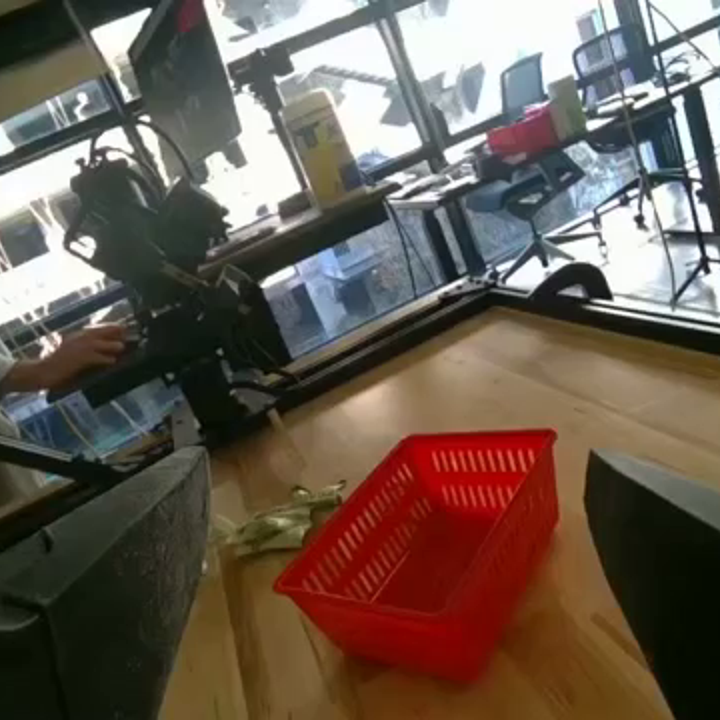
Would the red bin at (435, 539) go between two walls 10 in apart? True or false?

true

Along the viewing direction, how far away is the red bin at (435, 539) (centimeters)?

Looks like 41.7 cm.

